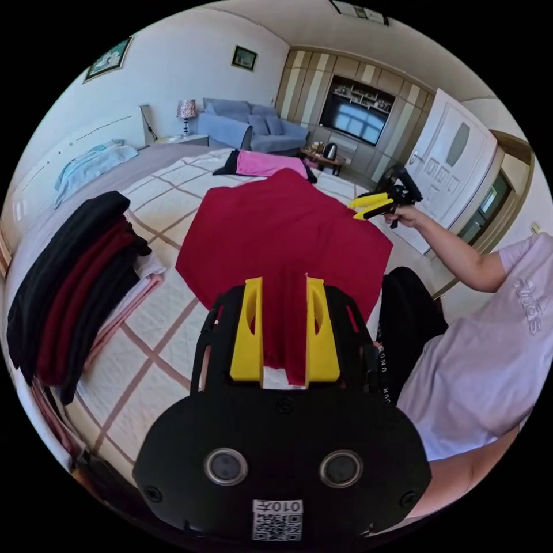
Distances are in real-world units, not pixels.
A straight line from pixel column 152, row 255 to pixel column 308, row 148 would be 265.8 centimetres long.
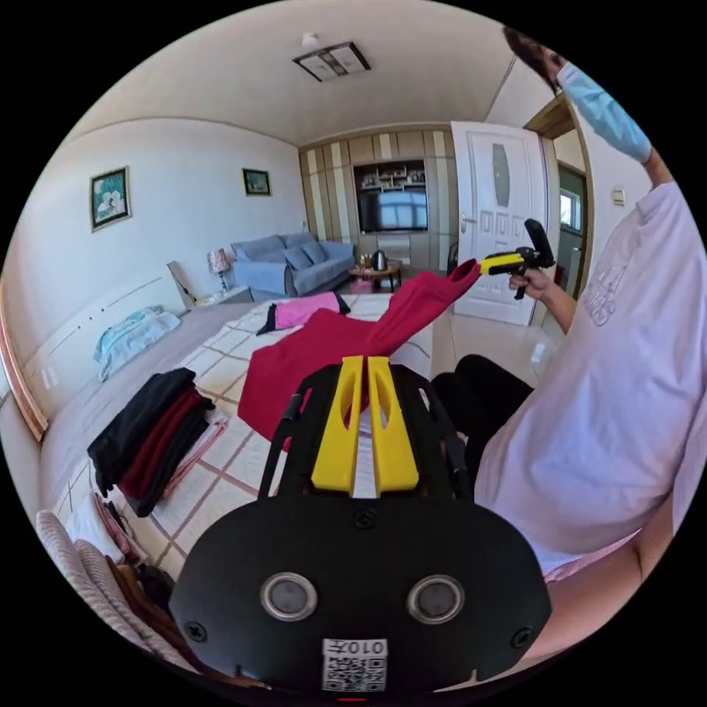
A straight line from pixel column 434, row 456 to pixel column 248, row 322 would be 114.9 centimetres long.
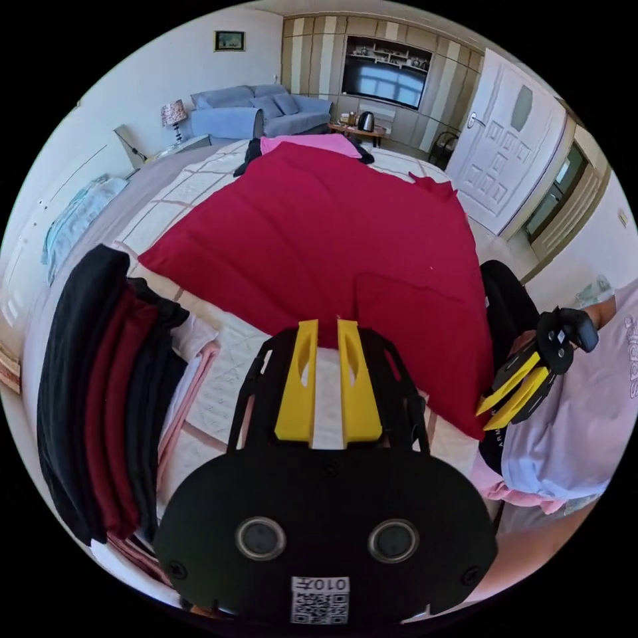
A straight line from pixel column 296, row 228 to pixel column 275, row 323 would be 17.7 centimetres long.
